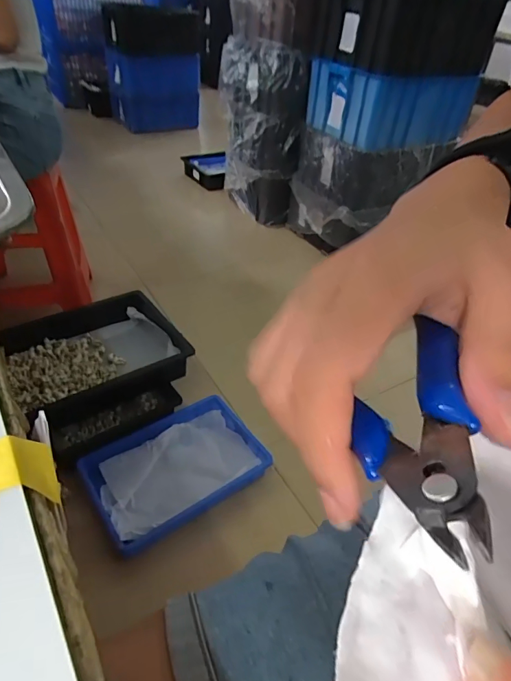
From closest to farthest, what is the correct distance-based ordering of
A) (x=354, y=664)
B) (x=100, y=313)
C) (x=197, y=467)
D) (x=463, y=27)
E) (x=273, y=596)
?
(x=354, y=664)
(x=273, y=596)
(x=197, y=467)
(x=100, y=313)
(x=463, y=27)

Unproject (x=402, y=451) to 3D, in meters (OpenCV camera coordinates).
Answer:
(0.040, 0.030, 0.117)

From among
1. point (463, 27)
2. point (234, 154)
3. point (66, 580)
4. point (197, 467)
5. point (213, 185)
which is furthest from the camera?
point (213, 185)

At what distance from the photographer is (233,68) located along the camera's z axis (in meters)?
1.679

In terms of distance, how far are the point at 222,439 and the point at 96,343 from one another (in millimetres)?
417

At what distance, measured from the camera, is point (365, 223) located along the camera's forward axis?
1.571 meters

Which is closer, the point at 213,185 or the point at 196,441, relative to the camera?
the point at 196,441

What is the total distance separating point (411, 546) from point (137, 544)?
799mm

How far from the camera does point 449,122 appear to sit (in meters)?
1.590

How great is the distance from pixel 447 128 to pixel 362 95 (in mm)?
392

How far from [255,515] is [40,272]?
1087mm

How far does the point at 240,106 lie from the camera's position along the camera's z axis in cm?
178.3

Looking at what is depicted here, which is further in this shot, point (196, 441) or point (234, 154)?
point (234, 154)

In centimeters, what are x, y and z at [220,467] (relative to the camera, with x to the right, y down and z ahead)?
(-8.1, 29.0, 99.5)

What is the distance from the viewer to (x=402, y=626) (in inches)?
3.76

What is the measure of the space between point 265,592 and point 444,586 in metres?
0.196

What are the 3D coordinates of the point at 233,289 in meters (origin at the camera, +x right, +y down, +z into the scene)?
(-0.094, -0.223, 1.893)

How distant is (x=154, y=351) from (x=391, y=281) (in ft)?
3.530

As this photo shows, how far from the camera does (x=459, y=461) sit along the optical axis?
102 millimetres

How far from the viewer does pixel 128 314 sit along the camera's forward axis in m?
1.196

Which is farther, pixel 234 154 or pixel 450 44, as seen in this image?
pixel 234 154

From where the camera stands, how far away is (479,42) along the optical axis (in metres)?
1.412

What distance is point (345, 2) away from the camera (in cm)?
136.1
